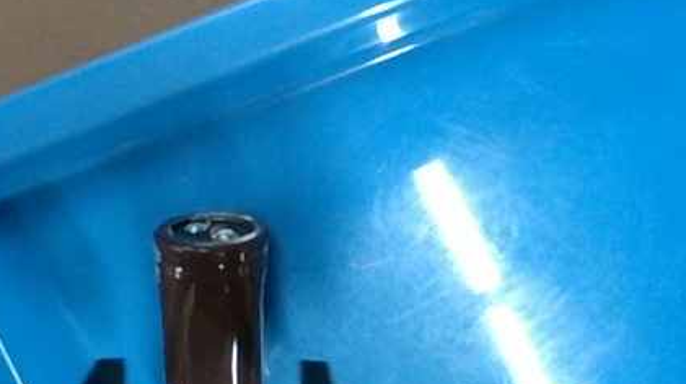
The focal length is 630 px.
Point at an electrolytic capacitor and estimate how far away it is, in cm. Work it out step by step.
Pixel: (209, 340)
Endpoints: (163, 341), (261, 341)
Apparent span = 261 - 163 = 98 px
Physical span ≈ 2.3 cm
Depth = focal length × physical span / apparent span = 630 × 2.3 / 98 = 14.8 cm
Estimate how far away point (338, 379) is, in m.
0.183
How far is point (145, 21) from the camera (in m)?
0.166
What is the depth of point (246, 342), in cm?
15.0
